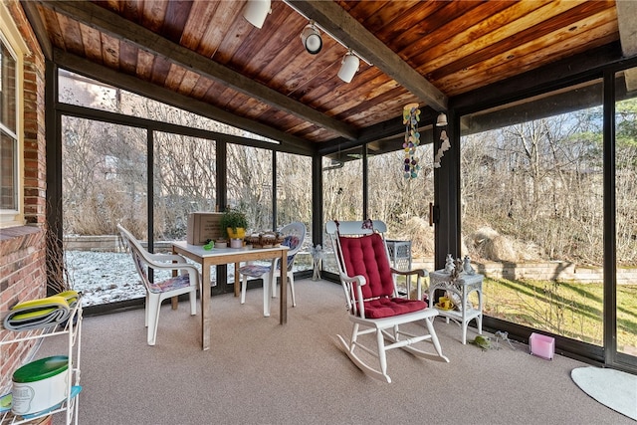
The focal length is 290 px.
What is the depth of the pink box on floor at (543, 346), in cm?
232.4
